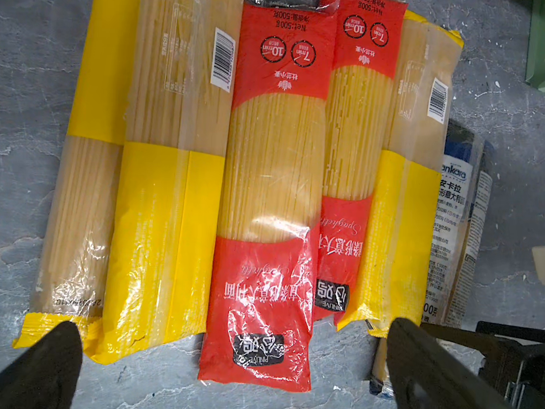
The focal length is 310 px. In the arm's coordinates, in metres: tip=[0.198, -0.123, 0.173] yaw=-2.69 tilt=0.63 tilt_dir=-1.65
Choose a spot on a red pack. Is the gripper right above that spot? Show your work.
Red pack: pixel (265, 271)
Going straight down, the gripper lands at: (173, 260)
Gap right in the picture ≈ 0.069 m
Gap up in the picture ≈ -0.014 m
Picture right, in the arm's axes = (cos(yaw), sin(yaw)) = (cos(-2.69), sin(-2.69)) = (-0.900, -0.436)
Picture up, in the arm's axes = (-sin(yaw), cos(yaw)) = (0.436, -0.900)
Move = gap right · picture right + gap up · picture up = 0.069 · (-0.900, -0.436) + (-0.014) · (0.436, -0.900) = (-0.068, -0.017) m
Goal = tip + move = (0.198, -0.123) + (-0.068, -0.017) = (0.130, -0.140) m
Distance to move = √((-0.068)² + (-0.017)²) = 0.070 m
Lined up (within 0.02 m)? 0.070 ≥ 0.02, so no
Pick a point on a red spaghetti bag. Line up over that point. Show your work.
Red spaghetti bag: pixel (371, 17)
Going straight down, the gripper lands at: (173, 260)
Gap right in the picture ≈ 0.177 m
Gap up in the picture ≈ 0.186 m
Picture right, in the arm's axes = (cos(yaw), sin(yaw)) = (cos(-2.69), sin(-2.69)) = (-0.900, -0.436)
Picture up, in the arm's axes = (-sin(yaw), cos(yaw)) = (0.436, -0.900)
Move = gap right · picture right + gap up · picture up = 0.177 · (-0.900, -0.436) + 0.186 · (0.436, -0.900) = (-0.078, -0.245) m
Goal = tip + move = (0.198, -0.123) + (-0.078, -0.245) = (0.120, -0.368) m
Distance to move = √((-0.078)² + (-0.245)²) = 0.257 m
Lined up before moving (within 0.02 m)? 0.257 ≥ 0.02, so no
